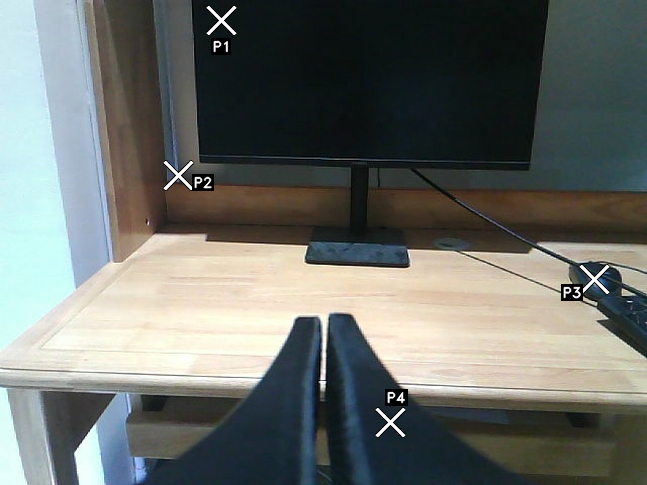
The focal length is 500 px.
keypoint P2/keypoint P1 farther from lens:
keypoint P2
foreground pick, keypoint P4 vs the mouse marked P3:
keypoint P4
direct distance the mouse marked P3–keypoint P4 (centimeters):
76
